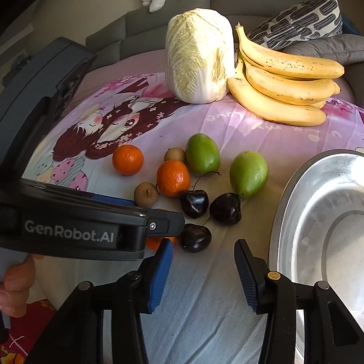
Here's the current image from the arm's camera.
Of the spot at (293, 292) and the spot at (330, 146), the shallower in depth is the spot at (293, 292).
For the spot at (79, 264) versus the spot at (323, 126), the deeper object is the spot at (323, 126).
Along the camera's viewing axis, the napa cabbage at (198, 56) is 18.6 cm out.
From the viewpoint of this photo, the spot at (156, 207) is 17.4 cm away.
